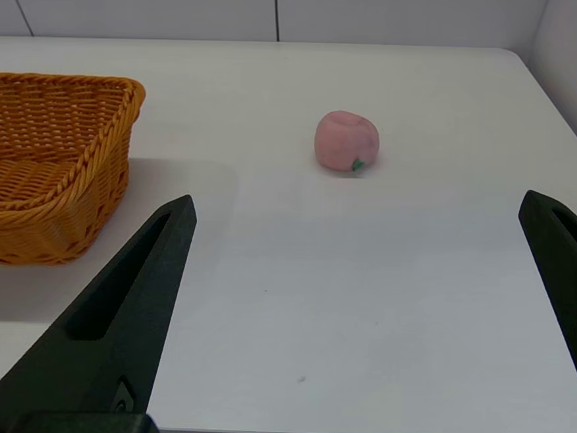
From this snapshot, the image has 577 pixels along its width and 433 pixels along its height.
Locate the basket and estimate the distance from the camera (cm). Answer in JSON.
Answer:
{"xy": [8, 163], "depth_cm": 42.8}

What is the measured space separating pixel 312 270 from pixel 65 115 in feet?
0.89

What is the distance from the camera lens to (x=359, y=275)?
309 mm

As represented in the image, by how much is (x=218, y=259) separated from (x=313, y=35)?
0.45 m

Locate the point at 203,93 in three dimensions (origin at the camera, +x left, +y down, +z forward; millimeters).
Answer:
(103, -152, 537)

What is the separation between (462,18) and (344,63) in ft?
0.62

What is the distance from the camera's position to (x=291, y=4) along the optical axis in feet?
2.02

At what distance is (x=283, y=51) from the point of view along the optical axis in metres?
0.63

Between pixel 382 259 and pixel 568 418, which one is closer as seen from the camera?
pixel 568 418

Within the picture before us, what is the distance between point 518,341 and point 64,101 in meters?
0.41

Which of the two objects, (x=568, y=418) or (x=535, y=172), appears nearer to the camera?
(x=568, y=418)

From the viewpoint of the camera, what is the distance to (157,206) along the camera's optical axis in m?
0.37

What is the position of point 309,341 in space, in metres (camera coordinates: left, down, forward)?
(-0.014, 0.080, 0.270)

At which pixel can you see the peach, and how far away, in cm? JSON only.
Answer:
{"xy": [347, 141], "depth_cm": 38.5}

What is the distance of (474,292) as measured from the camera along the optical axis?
29.2 centimetres

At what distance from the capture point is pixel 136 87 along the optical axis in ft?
1.21

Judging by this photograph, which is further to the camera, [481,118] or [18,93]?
[481,118]

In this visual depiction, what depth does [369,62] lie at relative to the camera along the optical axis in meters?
0.59

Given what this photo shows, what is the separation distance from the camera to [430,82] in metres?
0.54
